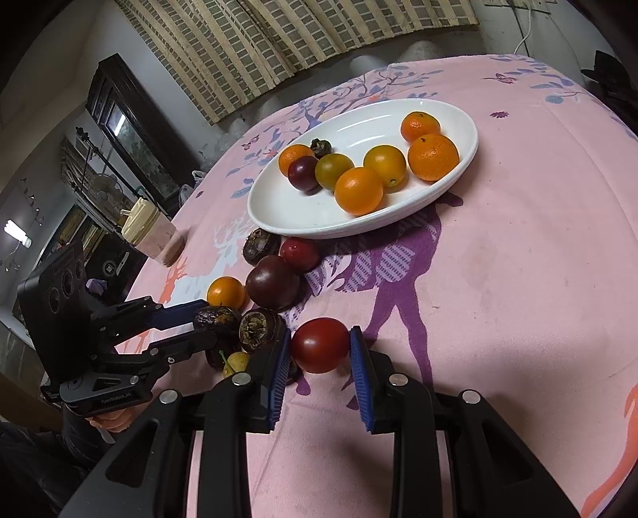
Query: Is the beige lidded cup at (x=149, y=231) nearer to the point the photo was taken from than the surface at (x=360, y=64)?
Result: Yep.
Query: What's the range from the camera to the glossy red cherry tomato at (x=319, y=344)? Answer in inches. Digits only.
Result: 4.4
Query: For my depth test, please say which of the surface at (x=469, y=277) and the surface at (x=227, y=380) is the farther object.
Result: surface at (x=469, y=277)
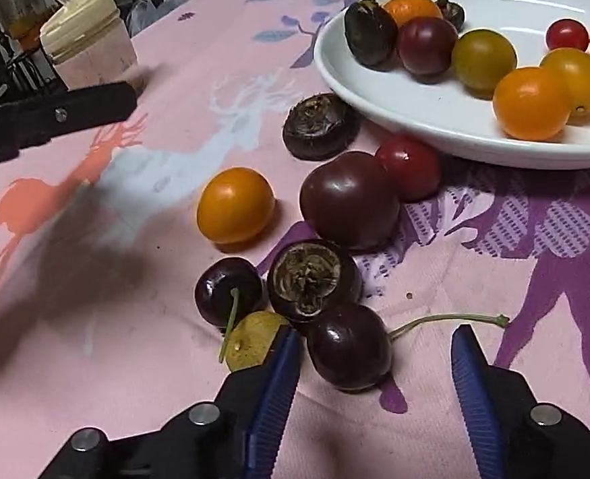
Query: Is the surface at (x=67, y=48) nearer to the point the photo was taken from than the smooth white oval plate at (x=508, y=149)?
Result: Nope.
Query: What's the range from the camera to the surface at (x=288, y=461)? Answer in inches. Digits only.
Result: 5.0
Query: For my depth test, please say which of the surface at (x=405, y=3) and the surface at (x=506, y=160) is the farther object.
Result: surface at (x=405, y=3)
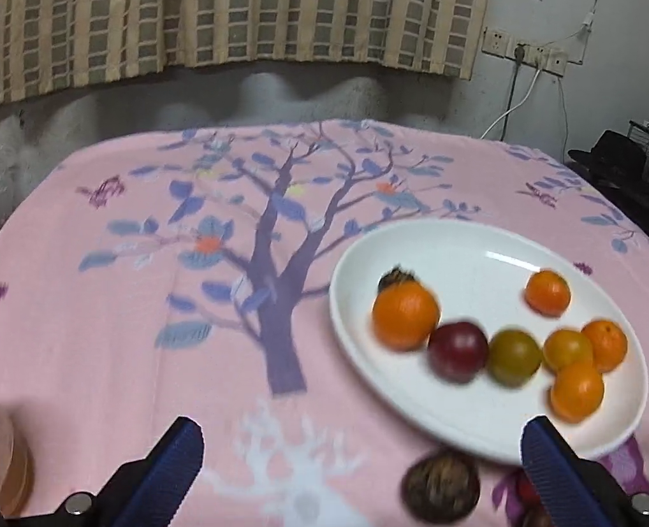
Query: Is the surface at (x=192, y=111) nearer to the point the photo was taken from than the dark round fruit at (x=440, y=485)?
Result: Nope.
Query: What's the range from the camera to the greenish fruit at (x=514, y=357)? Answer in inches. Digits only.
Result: 8.7
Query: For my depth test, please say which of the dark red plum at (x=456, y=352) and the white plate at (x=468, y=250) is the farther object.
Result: white plate
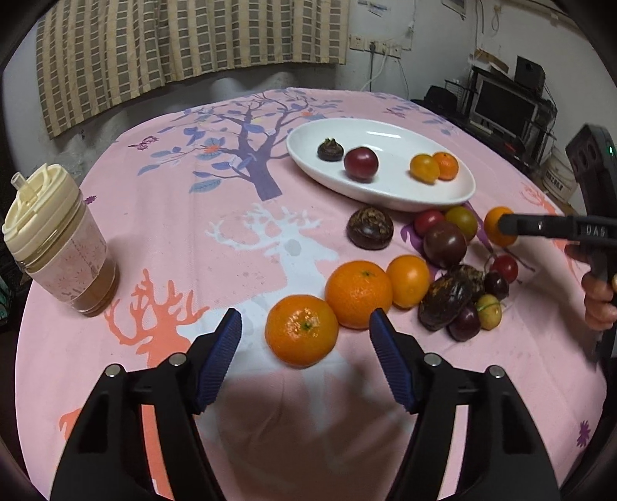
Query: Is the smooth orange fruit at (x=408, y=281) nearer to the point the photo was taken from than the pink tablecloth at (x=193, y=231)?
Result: Yep.
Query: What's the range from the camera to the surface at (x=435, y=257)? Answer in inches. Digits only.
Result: 7.0
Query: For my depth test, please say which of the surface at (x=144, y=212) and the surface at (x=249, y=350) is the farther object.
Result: surface at (x=144, y=212)
